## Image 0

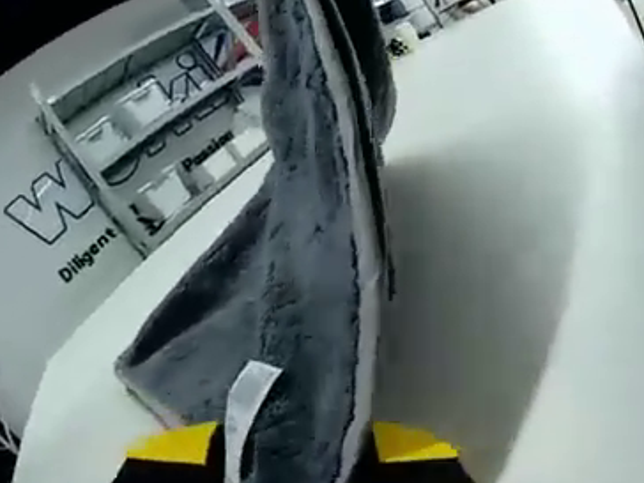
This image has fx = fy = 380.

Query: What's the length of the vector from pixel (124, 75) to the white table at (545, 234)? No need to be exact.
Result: Around 293cm.
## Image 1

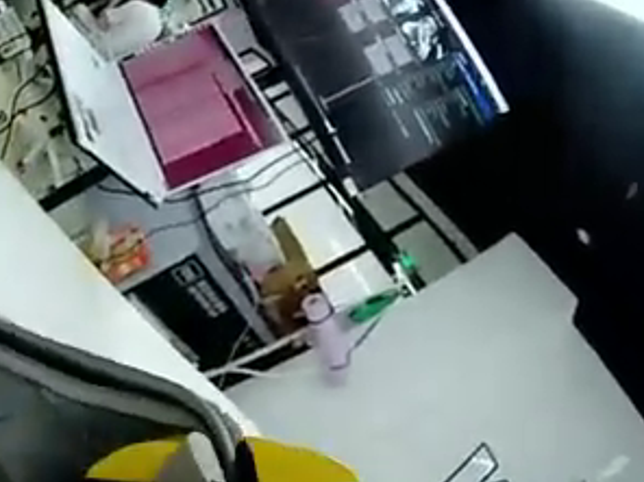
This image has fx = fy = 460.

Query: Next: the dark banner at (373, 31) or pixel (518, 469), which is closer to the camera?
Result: The dark banner at (373, 31).
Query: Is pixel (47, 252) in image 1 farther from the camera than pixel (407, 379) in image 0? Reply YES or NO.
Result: YES.
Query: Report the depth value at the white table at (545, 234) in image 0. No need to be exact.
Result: Around 16cm.
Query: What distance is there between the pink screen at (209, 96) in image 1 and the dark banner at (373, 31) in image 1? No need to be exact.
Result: Around 32cm.
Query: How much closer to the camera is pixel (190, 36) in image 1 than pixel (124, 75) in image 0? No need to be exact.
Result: 147cm.
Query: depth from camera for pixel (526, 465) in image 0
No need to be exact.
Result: Around 9cm.
